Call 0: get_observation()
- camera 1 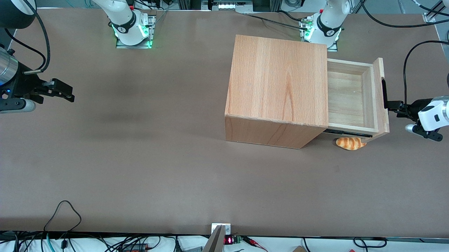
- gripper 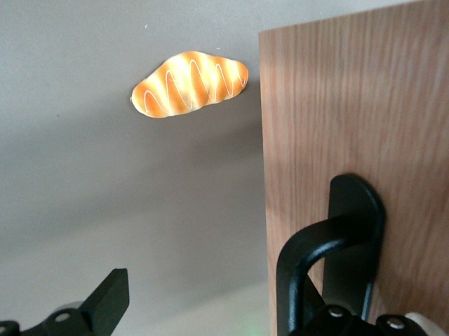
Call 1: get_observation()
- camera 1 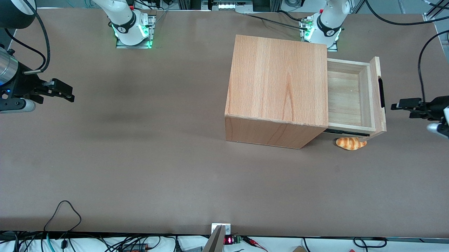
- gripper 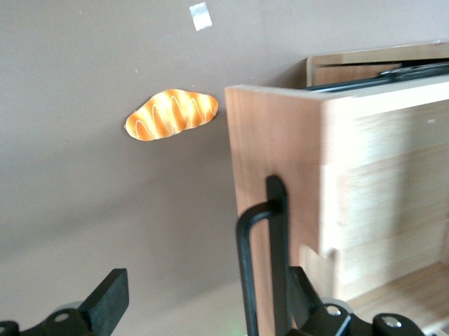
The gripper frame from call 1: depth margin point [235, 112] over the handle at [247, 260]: 5 cm.
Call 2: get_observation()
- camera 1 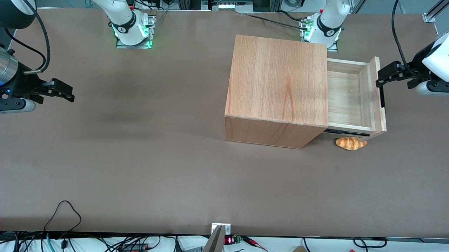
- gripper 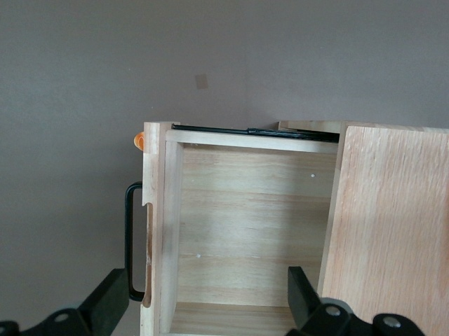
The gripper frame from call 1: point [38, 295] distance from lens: 43 cm.
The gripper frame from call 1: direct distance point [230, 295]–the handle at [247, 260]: 41 cm.
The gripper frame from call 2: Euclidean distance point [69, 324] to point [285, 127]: 50 cm.
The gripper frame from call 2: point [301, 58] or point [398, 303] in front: Point [398, 303].
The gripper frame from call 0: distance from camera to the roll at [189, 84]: 29 cm.
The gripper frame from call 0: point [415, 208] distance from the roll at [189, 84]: 24 cm.
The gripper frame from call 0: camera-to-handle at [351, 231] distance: 12 cm.
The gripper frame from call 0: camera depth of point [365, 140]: 12 cm.
